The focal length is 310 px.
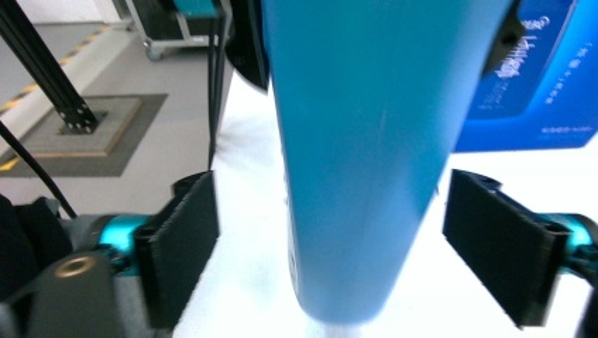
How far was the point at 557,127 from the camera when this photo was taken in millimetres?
290

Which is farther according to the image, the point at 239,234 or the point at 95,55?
the point at 95,55

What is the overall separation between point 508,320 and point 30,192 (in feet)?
4.993

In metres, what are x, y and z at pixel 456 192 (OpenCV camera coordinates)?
(0.049, 0.007, 0.094)

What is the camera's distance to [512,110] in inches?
10.83

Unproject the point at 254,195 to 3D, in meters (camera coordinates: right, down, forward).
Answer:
(-0.042, 0.025, 0.291)

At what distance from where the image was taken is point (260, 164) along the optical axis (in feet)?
1.043

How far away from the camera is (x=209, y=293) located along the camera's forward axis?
226 mm

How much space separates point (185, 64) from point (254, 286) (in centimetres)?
183.7

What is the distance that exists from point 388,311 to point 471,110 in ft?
0.621

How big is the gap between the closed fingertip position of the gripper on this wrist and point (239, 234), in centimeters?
16.8

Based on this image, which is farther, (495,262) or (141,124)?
(141,124)

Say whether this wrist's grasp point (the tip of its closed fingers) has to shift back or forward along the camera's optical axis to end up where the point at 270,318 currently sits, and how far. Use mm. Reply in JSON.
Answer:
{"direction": "forward", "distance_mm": 100}

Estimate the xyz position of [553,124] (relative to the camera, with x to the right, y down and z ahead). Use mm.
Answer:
(240, -41, 287)

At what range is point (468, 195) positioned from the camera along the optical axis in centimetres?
8.7

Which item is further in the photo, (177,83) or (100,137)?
(177,83)

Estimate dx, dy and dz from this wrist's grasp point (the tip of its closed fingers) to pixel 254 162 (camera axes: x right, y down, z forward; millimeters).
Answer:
(-55, -13, 208)

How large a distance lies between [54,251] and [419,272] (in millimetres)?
342

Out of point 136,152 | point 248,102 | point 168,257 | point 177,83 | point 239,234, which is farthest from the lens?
point 177,83

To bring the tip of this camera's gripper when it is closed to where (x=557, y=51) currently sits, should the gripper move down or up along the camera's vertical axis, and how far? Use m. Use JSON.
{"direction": "up", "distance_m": 0.097}

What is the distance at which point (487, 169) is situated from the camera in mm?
298

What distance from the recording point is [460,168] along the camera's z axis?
11.85 inches

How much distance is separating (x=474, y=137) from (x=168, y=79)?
1716 millimetres

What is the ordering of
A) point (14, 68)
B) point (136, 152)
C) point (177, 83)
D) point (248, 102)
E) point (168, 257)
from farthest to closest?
1. point (14, 68)
2. point (177, 83)
3. point (136, 152)
4. point (248, 102)
5. point (168, 257)

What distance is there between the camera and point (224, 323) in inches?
8.32

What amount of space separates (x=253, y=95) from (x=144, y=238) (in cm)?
36.7

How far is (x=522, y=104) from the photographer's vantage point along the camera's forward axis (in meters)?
0.271
